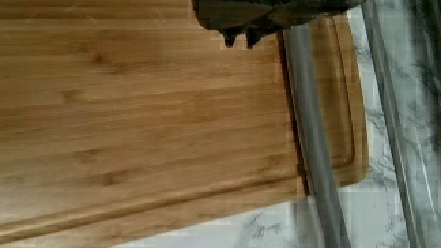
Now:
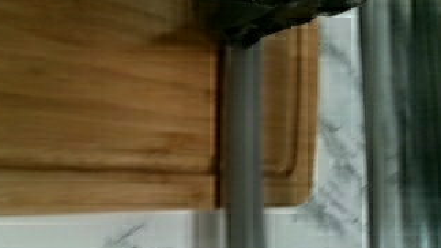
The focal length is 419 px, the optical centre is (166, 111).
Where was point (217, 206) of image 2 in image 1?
[307, 194]
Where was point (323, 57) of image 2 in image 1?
[363, 63]
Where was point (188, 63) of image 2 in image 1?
[270, 109]
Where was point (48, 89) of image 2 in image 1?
[199, 151]
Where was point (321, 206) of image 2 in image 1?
[380, 173]
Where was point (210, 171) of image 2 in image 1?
[297, 173]
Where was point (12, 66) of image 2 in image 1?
[179, 144]
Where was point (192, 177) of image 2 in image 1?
[287, 180]
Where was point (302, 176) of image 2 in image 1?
[360, 161]
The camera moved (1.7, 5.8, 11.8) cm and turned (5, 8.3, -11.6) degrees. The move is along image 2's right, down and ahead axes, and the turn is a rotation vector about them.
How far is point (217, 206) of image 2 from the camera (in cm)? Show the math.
Same point in image 1: (307, 194)
Lens distortion: small
With the camera's turn undone = (307, 194) rotated by (-5, -8.3, 11.6) degrees = (222, 250)
Disparity in y = 250 - 206 = 44 px
Pixels from centre = 250 - 111 = 139 px
Depth = (focal length * move down - pixels from centre * move ahead) / disparity = (419 * 5.8 - 139 * 11.8) / 44 = (2430.2 - 1640.2) / 44 = 790 / 44 = 18.0 cm
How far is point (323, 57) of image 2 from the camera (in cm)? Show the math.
Same point in image 1: (363, 63)
Lens distortion: small
With the camera's turn undone = (363, 63) rotated by (-5, -8.3, 11.6) degrees = (295, 133)
Disparity in y = 133 - 57 = 76 px
Pixels from centre = 133 - 111 = 22 px
Depth = (focal length * move down - pixels from centre * move ahead) / disparity = (419 * 5.8 - 22 * 11.8) / 76 = (2430.2 - 259.6) / 76 = 2170.6 / 76 = 28.6 cm
